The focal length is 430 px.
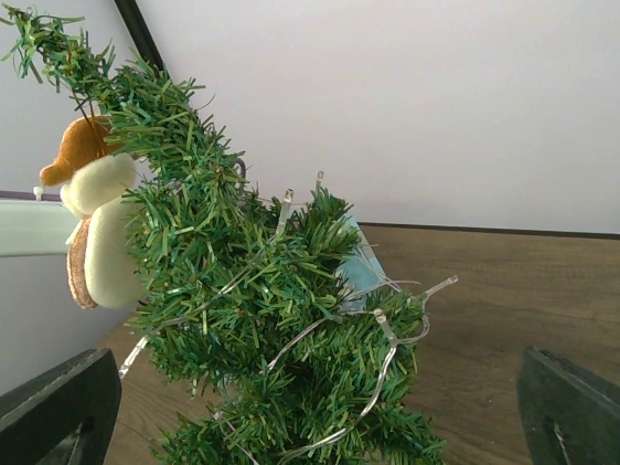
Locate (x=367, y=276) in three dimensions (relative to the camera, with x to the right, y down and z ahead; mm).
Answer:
(94, 72, 706)

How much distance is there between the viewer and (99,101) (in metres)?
0.210

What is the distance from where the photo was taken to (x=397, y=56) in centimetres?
66.7

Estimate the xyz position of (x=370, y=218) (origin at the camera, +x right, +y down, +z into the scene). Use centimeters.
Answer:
(12.5, -3.0, 89.7)

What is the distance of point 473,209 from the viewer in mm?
762

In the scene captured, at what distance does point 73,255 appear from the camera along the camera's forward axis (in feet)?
0.820

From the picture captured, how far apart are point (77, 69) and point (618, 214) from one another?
0.730m

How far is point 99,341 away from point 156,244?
0.705 metres

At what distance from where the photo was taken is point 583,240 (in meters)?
0.646

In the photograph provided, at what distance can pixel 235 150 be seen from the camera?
98.0 cm

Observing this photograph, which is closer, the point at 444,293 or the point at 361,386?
the point at 361,386

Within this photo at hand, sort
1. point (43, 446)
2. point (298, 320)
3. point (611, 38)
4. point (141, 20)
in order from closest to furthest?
point (43, 446) < point (298, 320) < point (611, 38) < point (141, 20)

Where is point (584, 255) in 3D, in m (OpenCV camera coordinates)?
(0.397, 0.033, 0.620)

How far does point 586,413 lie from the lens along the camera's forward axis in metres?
0.072

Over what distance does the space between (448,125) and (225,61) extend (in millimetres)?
451

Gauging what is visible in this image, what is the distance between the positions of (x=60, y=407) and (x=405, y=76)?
695 mm

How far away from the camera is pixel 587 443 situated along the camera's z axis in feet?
0.241

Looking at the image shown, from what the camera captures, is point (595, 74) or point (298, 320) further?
point (595, 74)

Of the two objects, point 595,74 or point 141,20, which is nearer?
point 595,74

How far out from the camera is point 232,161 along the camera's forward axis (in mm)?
222

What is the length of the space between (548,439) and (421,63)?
0.658 metres

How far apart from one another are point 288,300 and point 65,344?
0.786m

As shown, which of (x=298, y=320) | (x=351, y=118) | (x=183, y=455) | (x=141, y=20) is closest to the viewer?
(x=298, y=320)
